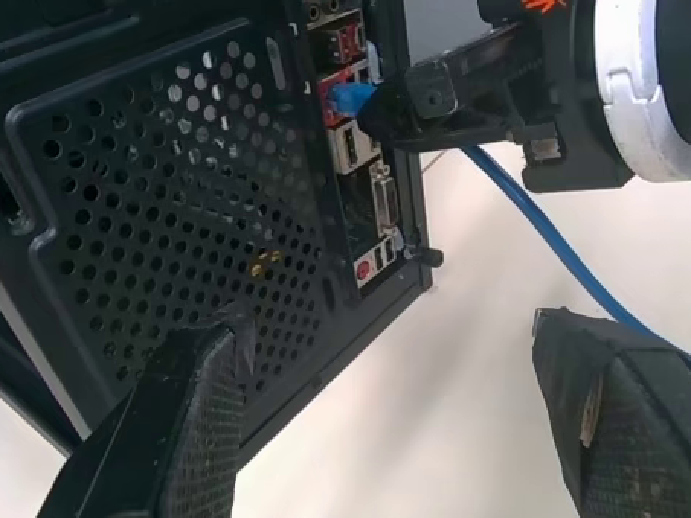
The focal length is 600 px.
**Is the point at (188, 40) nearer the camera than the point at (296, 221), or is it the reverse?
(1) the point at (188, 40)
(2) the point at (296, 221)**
(1) the point at (188, 40)

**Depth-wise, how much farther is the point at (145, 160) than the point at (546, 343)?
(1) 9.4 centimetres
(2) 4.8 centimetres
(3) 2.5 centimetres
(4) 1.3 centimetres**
(1) 9.4 centimetres

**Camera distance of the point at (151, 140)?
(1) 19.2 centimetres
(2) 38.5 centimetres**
(1) 19.2 centimetres

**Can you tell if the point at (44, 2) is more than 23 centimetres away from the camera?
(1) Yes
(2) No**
(2) No

